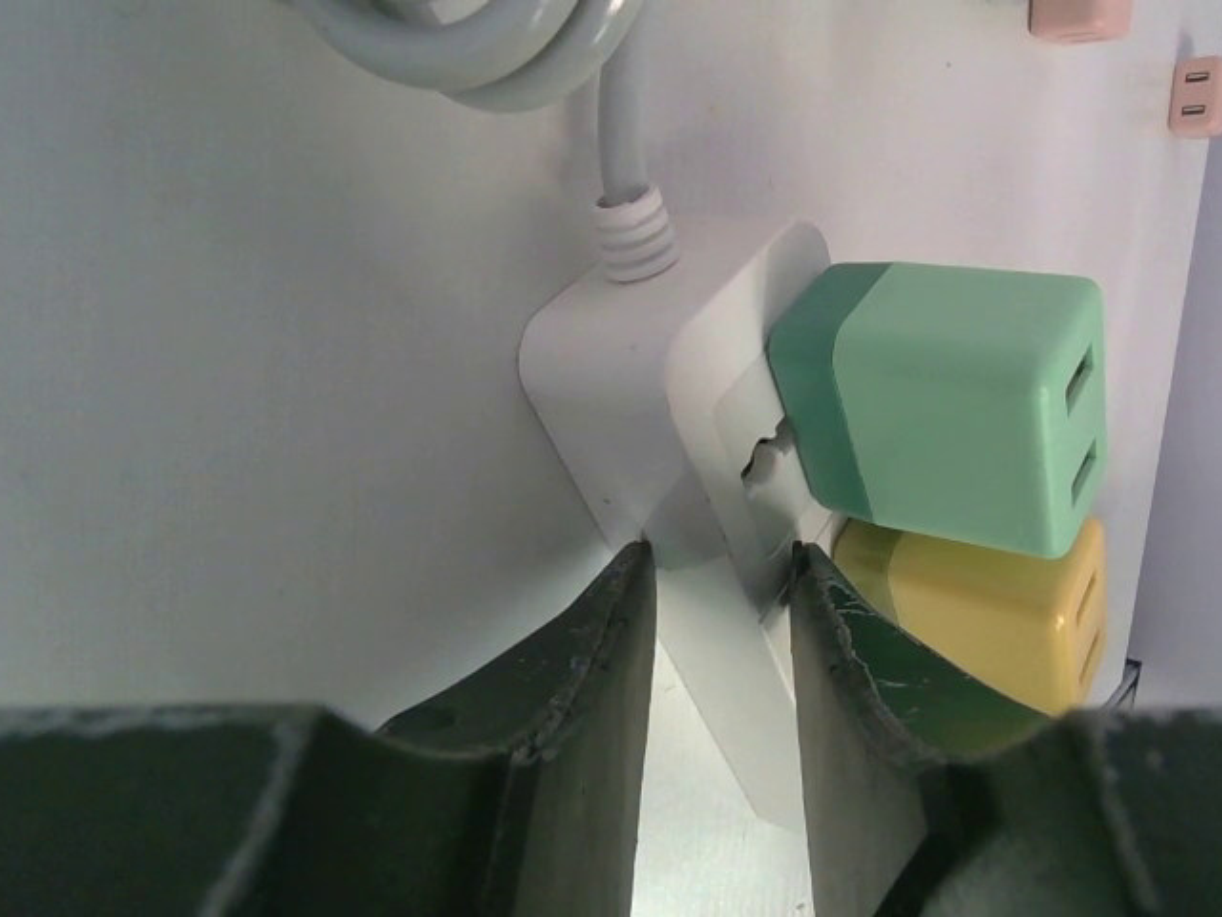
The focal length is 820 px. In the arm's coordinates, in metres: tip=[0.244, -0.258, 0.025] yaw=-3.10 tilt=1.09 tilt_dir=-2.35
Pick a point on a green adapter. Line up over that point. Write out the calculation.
Green adapter: at (936, 362)
Where the gripper would land: (641, 539)
Error right in the image ≈ -0.005 m (measured in the arm's xy plane; from this camera angle, the point appears right of the landing spot)
Error up in the image ≈ 0.039 m
Image right, in the arm's axes = (cos(yaw), sin(yaw)) = (cos(-3.10), sin(-3.10)) = (-0.999, -0.042)
Image up, in the arm's axes = (-sin(yaw), cos(yaw)) = (0.042, -0.999)
Move = error right × image right + error up × image up = -0.005 × (-0.999, -0.042) + 0.039 × (0.042, -0.999) = (0.007, -0.039) m
Goal = tip + move = (0.244, -0.258) + (0.007, -0.039) = (0.251, -0.297) m
Distance to move = √(0.007² + (-0.039)²) = 0.040 m
Lined up already (within 0.02 m)? 0.040 ≥ 0.02, so no
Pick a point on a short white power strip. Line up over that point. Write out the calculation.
Short white power strip: at (644, 367)
Where the gripper would land: (641, 539)
Error right in the image ≈ -0.026 m
Error up in the image ≈ 0.038 m
Image right, in the arm's axes = (cos(yaw), sin(yaw)) = (cos(-3.10), sin(-3.10)) = (-0.999, -0.042)
Image up, in the arm's axes = (-sin(yaw), cos(yaw)) = (0.042, -0.999)
Move = error right × image right + error up × image up = -0.026 × (-0.999, -0.042) + 0.038 × (0.042, -0.999) = (0.028, -0.037) m
Goal = tip + move = (0.244, -0.258) + (0.028, -0.037) = (0.272, -0.295) m
Distance to move = √(0.028² + (-0.037)²) = 0.046 m
Lined up already (within 0.02 m)? 0.046 ≥ 0.02, so no
